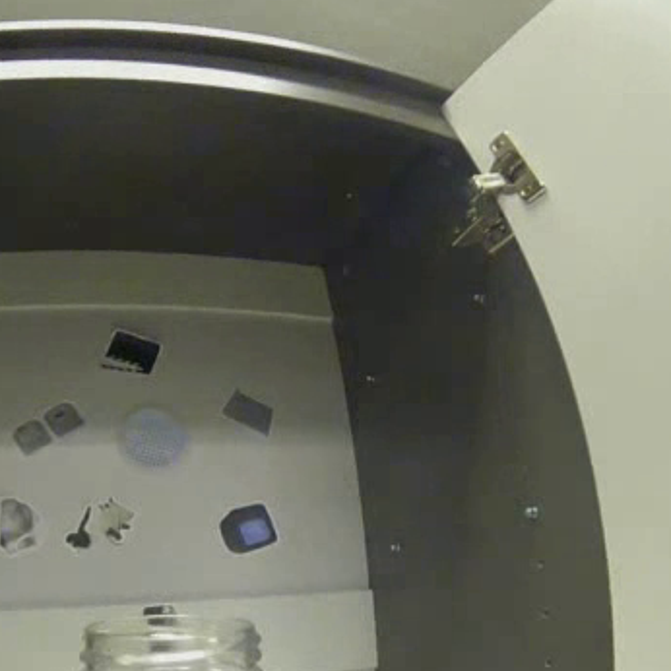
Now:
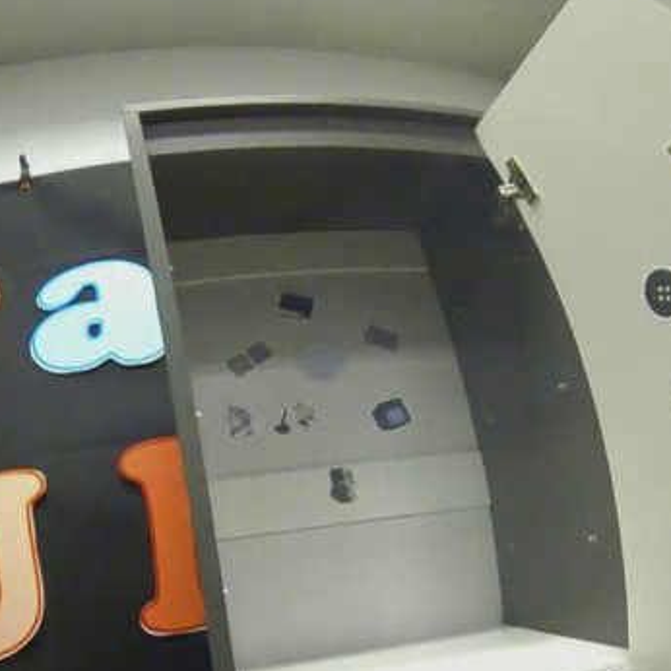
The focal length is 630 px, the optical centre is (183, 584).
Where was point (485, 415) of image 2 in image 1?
[386, 537]
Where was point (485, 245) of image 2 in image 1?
[427, 286]
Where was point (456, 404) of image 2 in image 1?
[346, 519]
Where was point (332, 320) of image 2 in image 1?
[181, 381]
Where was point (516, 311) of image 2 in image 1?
[468, 379]
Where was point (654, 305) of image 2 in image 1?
out of view
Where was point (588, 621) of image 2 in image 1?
out of view
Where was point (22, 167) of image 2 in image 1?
out of view
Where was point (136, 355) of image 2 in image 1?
out of view
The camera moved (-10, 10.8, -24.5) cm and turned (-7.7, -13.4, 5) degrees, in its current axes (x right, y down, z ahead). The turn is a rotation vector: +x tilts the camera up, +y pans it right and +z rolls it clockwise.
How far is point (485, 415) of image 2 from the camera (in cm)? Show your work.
Match in image 1: (386, 537)
Lens distortion: too large to triangulate
Estimated depth ≈ 68.2 cm
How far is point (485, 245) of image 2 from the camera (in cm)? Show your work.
Match in image 1: (427, 286)
Lens distortion: too large to triangulate
Estimated depth ≈ 54.8 cm
